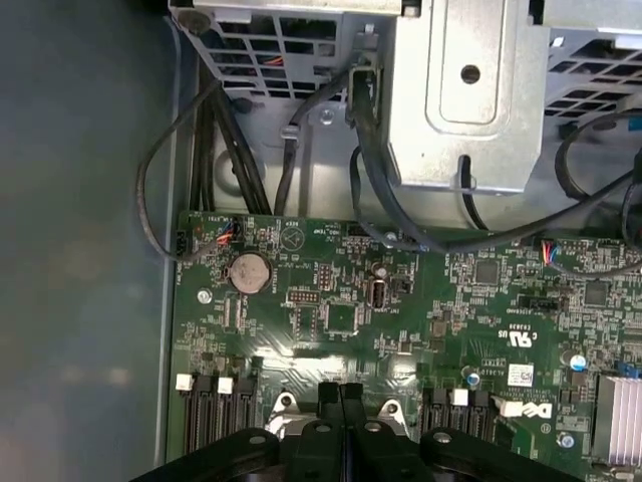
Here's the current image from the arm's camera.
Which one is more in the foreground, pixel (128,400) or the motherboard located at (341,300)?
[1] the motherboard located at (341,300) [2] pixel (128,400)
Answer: [2] pixel (128,400)
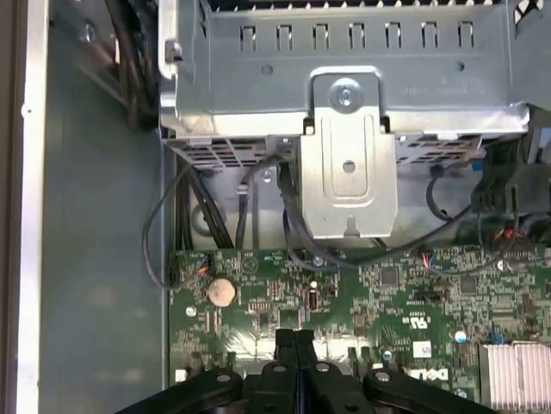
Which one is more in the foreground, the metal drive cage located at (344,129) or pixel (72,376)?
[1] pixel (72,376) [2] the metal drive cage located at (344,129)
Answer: [1] pixel (72,376)
